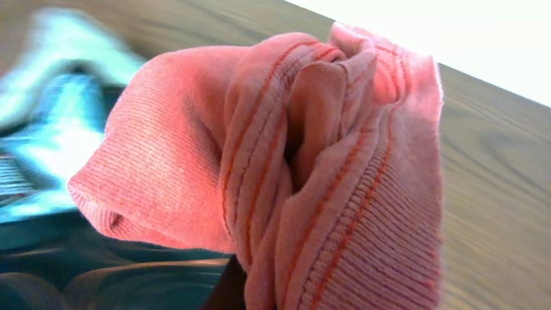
Depth estimate for the surface at (129,35), please. Answer in a sentence.
From the viewpoint of this photo, the surface at (129,35) is 35.8 centimetres away.
Say whether the surface at (529,49) sits closer to the lens than the surface at (347,273) does.
nope
Order the surface at (244,35) and the surface at (128,136) by distance to the camera: which is closest? Answer in a sentence.
Between the surface at (244,35) and the surface at (128,136), the lens is nearest to the surface at (128,136).
What's the depth to the surface at (181,21)? Answer in a sentence.
Along the camera's viewing axis, the surface at (181,21) is 37.7 centimetres out.
Estimate depth: the surface at (237,34). Answer in a sentence.
Looking through the camera, the surface at (237,34) is about 37.8 centimetres away.
